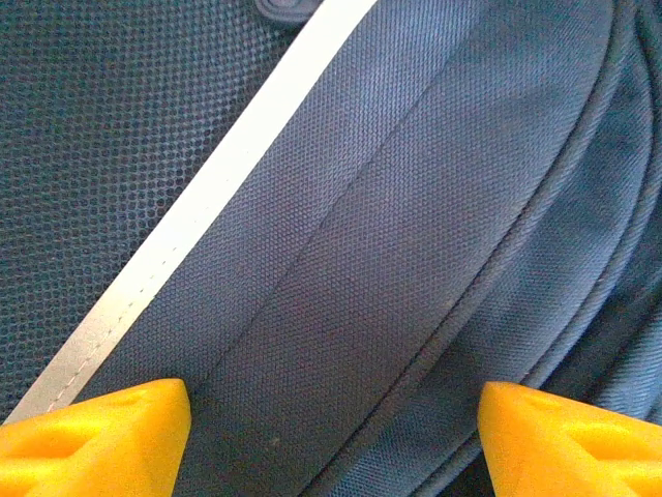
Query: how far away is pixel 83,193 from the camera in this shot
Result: 8.9 cm.
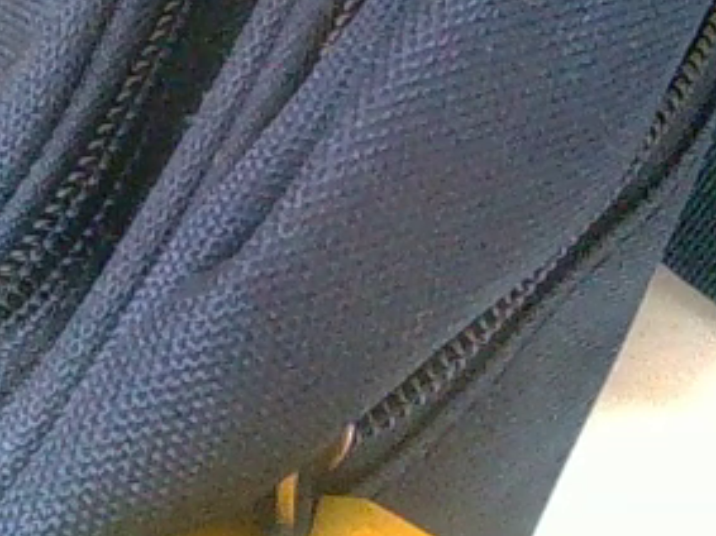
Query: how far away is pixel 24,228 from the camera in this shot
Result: 9.0 cm.
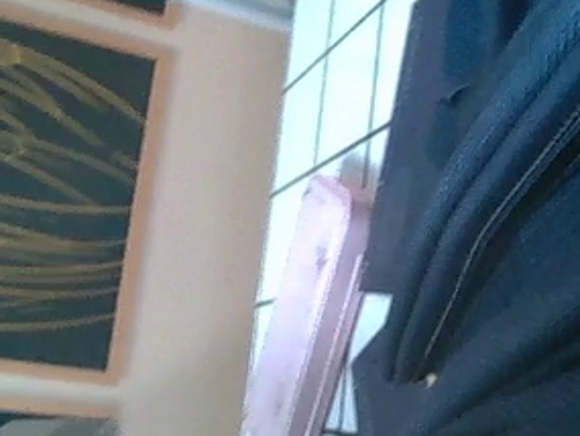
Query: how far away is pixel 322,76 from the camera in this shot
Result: 66.4 cm.
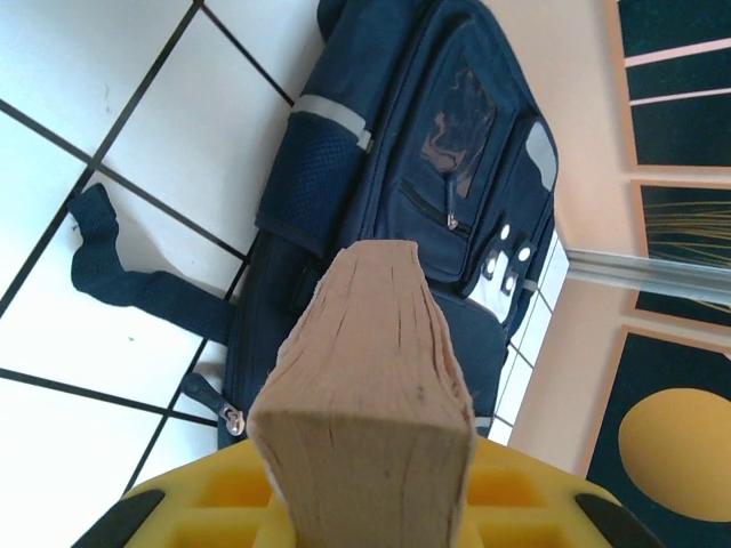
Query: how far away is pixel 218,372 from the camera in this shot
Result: 27.7 cm.
